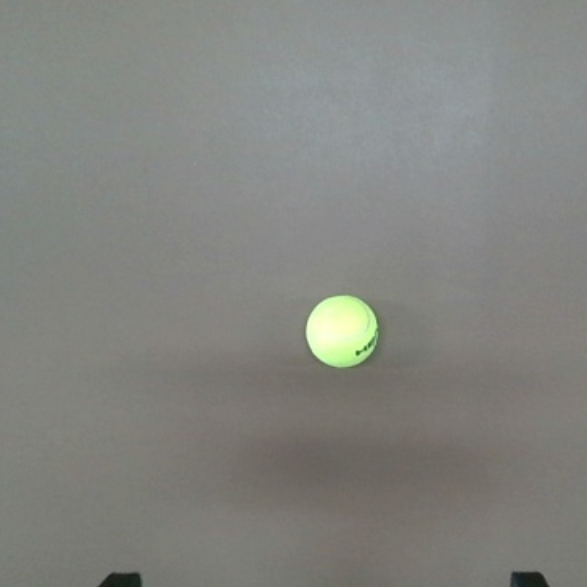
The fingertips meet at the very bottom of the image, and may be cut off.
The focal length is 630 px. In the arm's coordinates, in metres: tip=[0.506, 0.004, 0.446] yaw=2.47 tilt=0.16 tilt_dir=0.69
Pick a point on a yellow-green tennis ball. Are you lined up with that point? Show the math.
Yellow-green tennis ball: pixel (343, 322)
Spot straight below the gripper: (372, 302)
Offset right in the image ≈ -0.024 m
Offset up in the image ≈ -0.008 m
Image right, in the arm's axes = (cos(yaw), sin(yaw)) = (cos(2.47), sin(2.47)) = (-0.783, 0.622)
Image up, in the arm's axes = (-sin(yaw), cos(yaw)) = (-0.622, -0.783)
Move = offset right · image right + offset up · image up = -0.024 · (-0.783, 0.622) + (-0.008) · (-0.622, -0.783) = (0.024, -0.009) m
New position = tip + move = (0.506, 0.004) + (0.024, -0.009) = (0.530, -0.005) m
Length of the move = √(0.024² + (-0.009)²) = 0.026 m
Lined up (within 0.02 m)? 0.026 ≥ 0.02, so no
